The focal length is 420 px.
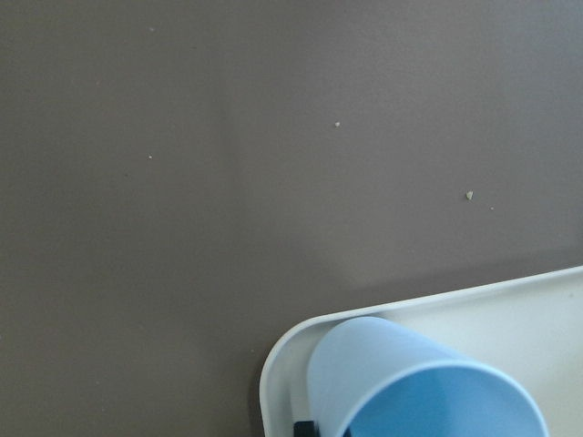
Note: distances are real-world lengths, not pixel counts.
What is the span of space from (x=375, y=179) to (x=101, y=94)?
0.148 metres

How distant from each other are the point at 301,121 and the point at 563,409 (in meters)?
0.217

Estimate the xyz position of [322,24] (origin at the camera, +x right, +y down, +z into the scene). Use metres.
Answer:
(0.016, -0.108, 0.232)

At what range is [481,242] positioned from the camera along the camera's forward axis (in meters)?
0.237

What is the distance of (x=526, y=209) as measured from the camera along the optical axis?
0.242 m

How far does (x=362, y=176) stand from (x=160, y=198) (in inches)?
4.17

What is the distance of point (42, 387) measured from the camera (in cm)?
19.9

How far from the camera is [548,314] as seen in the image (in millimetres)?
238

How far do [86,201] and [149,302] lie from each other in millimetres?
59

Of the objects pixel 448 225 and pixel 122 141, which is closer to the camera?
pixel 122 141

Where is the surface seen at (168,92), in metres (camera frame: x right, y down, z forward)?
(-0.063, -0.066, 0.217)

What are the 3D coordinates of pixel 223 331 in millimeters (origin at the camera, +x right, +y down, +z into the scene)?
(-34, 56, 213)

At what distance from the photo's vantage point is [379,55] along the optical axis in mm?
235

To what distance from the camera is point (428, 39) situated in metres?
0.241

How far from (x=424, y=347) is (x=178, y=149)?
0.157 metres

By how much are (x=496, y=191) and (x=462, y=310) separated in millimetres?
70

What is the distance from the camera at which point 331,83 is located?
23.0 centimetres

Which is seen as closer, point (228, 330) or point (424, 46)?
point (228, 330)

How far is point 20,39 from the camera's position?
209mm

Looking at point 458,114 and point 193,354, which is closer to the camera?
point 193,354

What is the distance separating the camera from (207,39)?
22.2 centimetres
